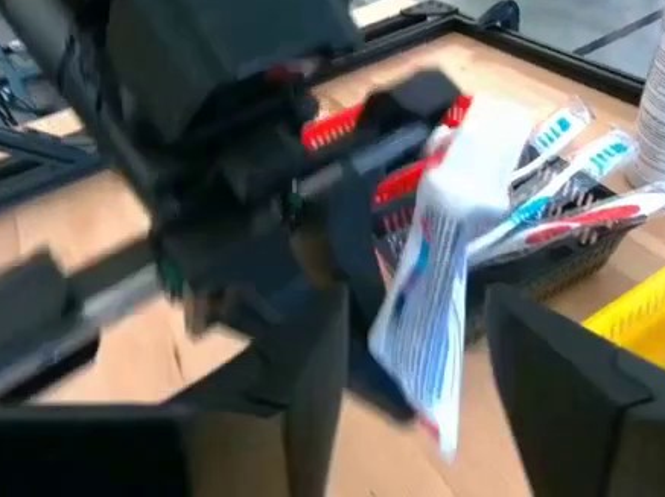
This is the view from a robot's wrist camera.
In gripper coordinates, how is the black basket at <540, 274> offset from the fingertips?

0.086 m right, then 0.074 m down, then 0.163 m forward

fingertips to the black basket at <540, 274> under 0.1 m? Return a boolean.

false

